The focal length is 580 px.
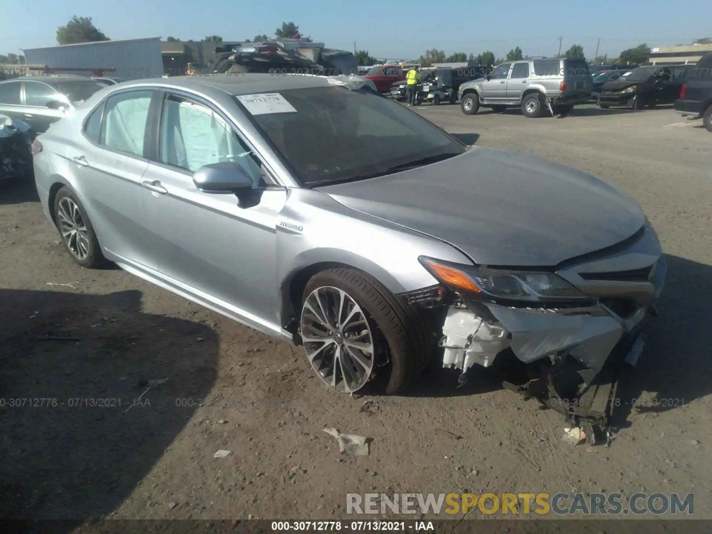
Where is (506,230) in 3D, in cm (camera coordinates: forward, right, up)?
(284, 74, 18)

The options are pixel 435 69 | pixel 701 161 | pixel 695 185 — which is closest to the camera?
pixel 695 185

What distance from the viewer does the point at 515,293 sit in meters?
2.65

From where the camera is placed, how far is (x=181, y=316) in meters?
4.41

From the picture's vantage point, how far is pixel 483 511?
8.20 feet

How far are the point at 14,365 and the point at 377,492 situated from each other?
104 inches

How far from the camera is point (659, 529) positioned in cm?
237

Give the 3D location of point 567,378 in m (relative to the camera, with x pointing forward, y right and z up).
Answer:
(2.84, 1.04, -0.55)

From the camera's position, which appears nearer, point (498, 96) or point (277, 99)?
point (277, 99)

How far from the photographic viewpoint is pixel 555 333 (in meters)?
2.64

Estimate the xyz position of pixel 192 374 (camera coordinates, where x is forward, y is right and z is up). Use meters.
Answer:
(3.62, -1.03, -0.68)

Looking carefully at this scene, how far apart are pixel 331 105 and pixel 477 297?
1.98 m

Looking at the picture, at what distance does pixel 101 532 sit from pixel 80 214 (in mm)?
3140

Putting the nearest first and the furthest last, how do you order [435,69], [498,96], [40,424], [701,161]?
[40,424], [701,161], [498,96], [435,69]

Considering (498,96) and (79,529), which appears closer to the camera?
(79,529)

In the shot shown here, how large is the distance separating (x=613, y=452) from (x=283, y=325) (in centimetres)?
188

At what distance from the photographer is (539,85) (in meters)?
18.8

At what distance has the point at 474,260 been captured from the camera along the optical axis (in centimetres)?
267

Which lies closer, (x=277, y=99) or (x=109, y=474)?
(x=109, y=474)

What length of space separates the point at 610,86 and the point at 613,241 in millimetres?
20652

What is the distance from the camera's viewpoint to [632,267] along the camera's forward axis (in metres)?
2.92

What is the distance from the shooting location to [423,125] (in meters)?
4.41

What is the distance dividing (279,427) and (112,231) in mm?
2372
